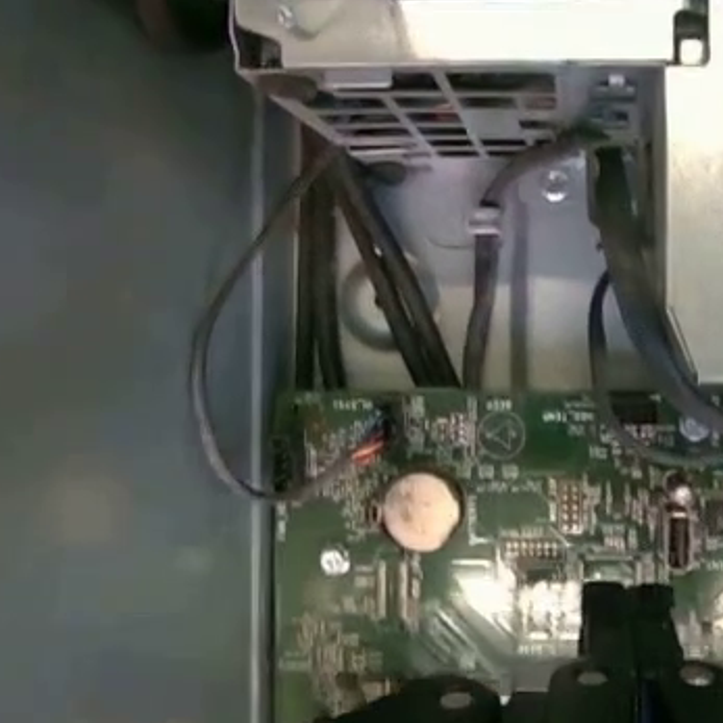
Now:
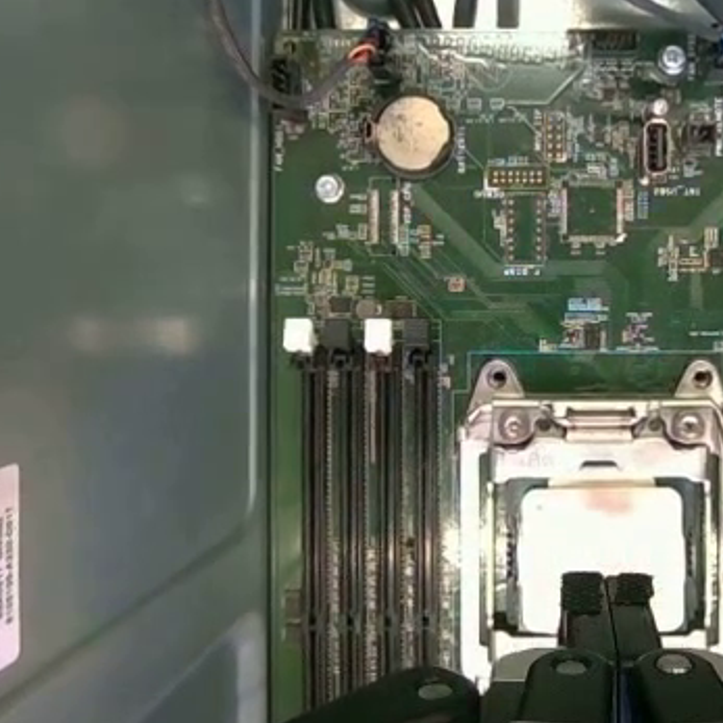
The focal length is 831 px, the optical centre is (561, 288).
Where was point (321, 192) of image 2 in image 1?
[326, 564]
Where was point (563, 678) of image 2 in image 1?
on the gripper
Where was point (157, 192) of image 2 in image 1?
[148, 692]
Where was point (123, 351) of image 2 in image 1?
out of view
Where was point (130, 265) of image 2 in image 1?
out of view
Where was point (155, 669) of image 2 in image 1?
out of view
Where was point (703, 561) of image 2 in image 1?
out of view
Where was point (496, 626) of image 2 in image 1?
out of view
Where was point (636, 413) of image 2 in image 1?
out of view
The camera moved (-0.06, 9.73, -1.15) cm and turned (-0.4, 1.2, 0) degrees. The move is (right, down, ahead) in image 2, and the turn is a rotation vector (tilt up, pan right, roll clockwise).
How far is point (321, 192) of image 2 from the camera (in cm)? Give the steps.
In image 1: (326, 564)
Lens distortion: small
Without the rotation = (326, 564) rotated by (0.4, -1.2, 0) degrees = (308, 559)
Parallax in y = 559 - 192 = 367 px
Pixels from centre = 559 - 288 = 271 px
Depth = (focal length * move down - pixels from centre * move ahead) / parallax = (831 * 9.73 - 271 * (-1.15)) / 367 = (8085.63 - (-311.65)) / 367 = 8397.28 / 367 = 22.9 cm
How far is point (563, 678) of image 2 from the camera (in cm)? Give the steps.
In image 1: it moves with the camera, so can't triangulate
Depth ≈ 11.1 cm
